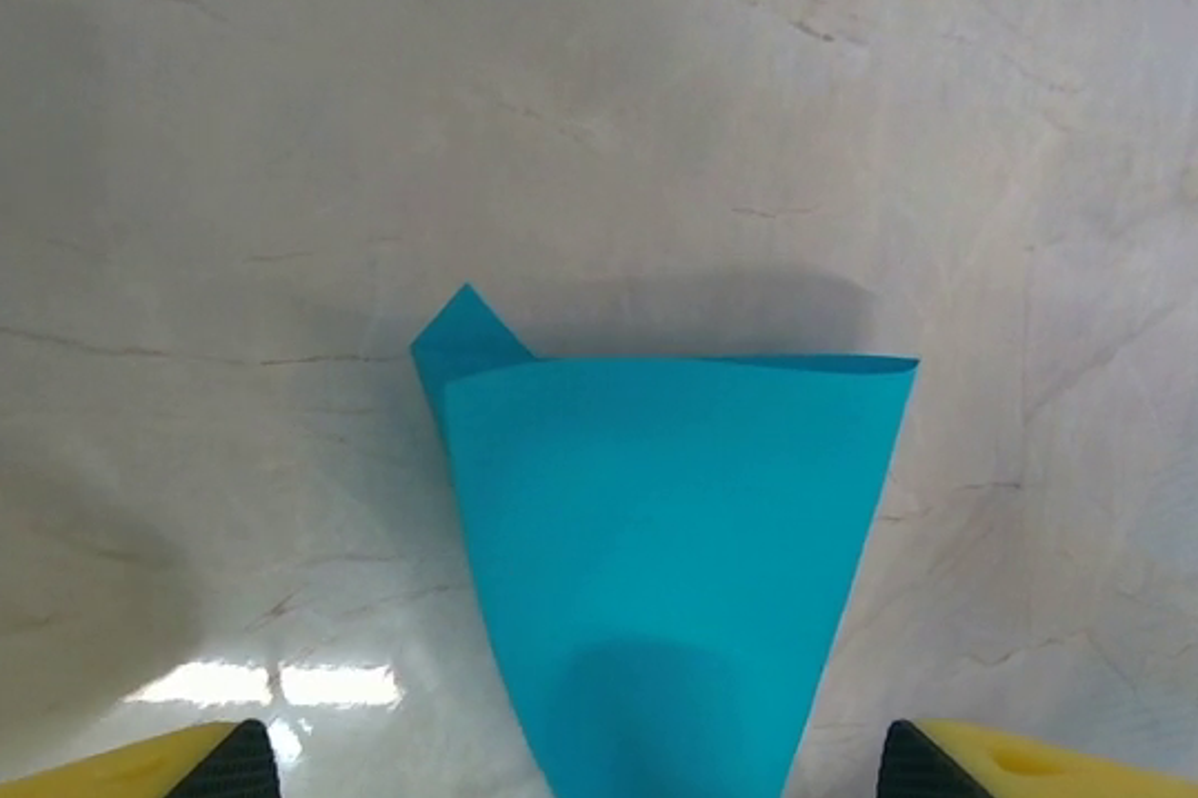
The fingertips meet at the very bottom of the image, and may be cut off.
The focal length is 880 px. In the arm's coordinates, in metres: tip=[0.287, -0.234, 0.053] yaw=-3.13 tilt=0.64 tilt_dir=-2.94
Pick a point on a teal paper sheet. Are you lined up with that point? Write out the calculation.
Teal paper sheet: pixel (665, 512)
Spot straight below the gripper: (417, 622)
Offset right in the image ≈ 0.039 m
Offset up in the image ≈ 0.009 m
Image right, in the arm's axes = (cos(yaw), sin(yaw)) = (cos(-3.13), sin(-3.13)) = (-1.000, -0.012)
Image up, in the arm's axes = (-sin(yaw), cos(yaw)) = (0.012, -1.000)
Move = offset right × image right + offset up × image up = 0.039 × (-1.000, -0.012) + 0.009 × (0.012, -1.000) = (-0.039, -0.009) m
Goal = tip + move = (0.287, -0.234) + (-0.039, -0.009) = (0.248, -0.243) m
Distance to move = √((-0.039)² + (-0.009)²) = 0.040 m
Lined up (within 0.02 m)? 0.040 ≥ 0.02, so no
